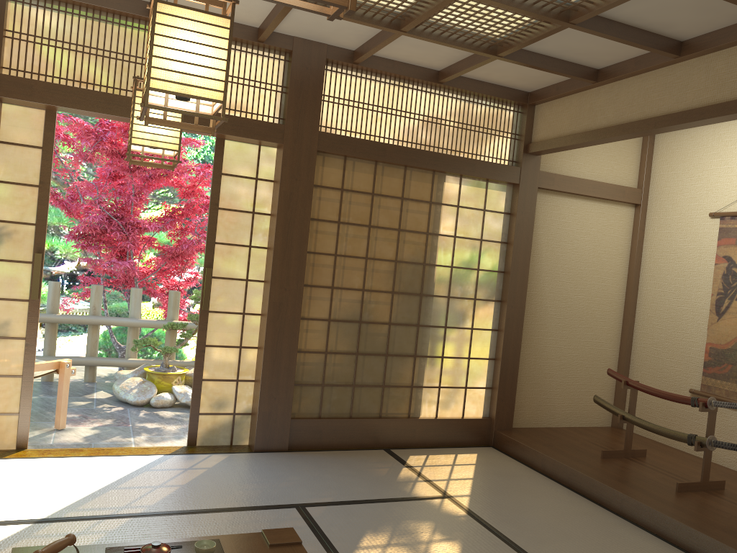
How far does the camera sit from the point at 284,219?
181 inches

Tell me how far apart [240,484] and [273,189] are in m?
2.09

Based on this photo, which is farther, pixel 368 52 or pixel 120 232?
pixel 120 232

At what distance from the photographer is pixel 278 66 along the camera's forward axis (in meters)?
4.61

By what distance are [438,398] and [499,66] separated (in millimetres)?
2656

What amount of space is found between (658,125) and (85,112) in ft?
12.1

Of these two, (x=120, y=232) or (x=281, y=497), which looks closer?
(x=281, y=497)

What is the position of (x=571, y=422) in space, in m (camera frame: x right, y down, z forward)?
(1.85, 1.33, 5.82)

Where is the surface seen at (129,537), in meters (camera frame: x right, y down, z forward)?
(-1.16, 1.27, 3.10)

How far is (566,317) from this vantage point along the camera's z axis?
5723mm

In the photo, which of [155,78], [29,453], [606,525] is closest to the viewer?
[155,78]

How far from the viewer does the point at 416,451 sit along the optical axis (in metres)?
5.00

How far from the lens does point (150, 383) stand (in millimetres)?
6139

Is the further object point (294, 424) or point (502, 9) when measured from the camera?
point (294, 424)

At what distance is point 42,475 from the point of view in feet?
12.4

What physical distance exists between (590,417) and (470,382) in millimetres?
1357

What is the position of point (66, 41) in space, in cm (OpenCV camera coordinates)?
(-193, -150, 407)

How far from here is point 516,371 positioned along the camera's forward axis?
5.46 m

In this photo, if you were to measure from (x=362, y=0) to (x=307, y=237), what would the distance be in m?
1.69

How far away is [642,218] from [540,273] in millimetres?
1193

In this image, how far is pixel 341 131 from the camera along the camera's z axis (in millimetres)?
4818

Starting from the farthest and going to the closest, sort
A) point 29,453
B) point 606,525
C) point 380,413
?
1. point 380,413
2. point 29,453
3. point 606,525

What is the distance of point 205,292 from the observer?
4555 millimetres
